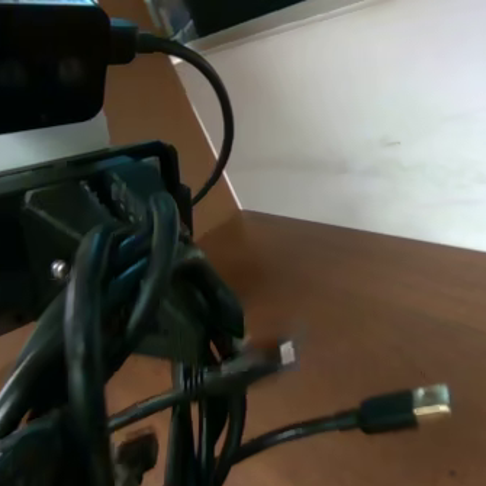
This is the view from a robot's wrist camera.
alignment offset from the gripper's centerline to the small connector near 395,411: right: 3 cm, then down: 4 cm
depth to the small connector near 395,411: 16 cm
